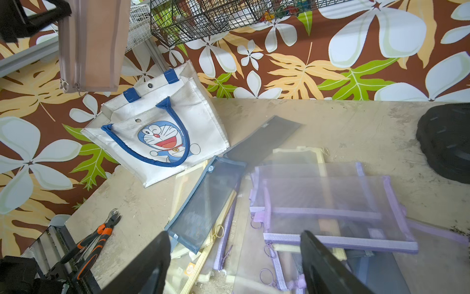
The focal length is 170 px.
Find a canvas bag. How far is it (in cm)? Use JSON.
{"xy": [203, 114], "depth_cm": 45.3}
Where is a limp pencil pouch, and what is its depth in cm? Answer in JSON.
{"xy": [93, 46], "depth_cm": 32.1}
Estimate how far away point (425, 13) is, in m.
0.337
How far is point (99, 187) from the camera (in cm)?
64.9
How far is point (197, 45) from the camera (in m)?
0.666
